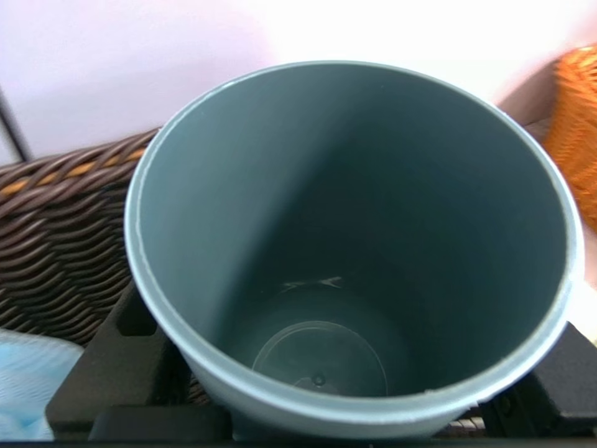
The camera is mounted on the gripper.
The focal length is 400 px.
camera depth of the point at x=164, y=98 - 6 in
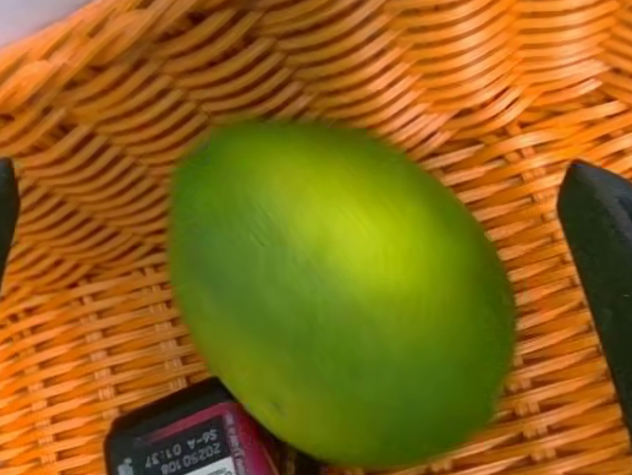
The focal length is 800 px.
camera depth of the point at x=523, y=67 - 8 in
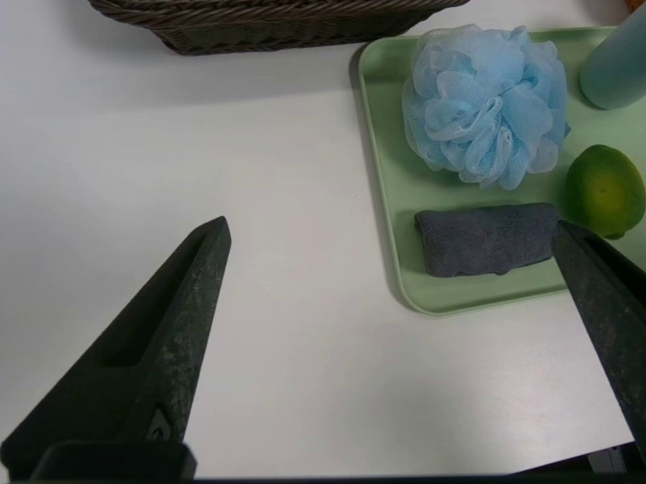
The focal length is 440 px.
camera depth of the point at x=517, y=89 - 12 in
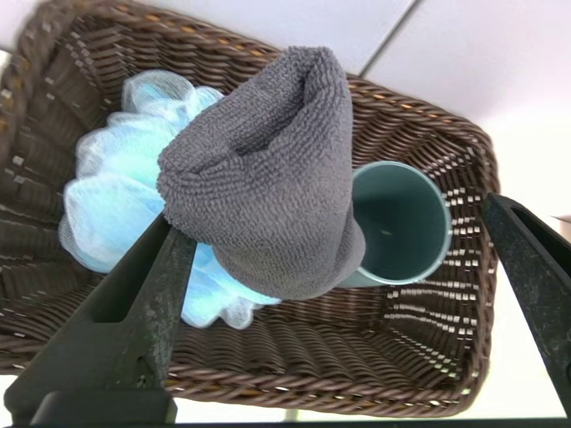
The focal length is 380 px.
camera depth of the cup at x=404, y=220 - 10 in
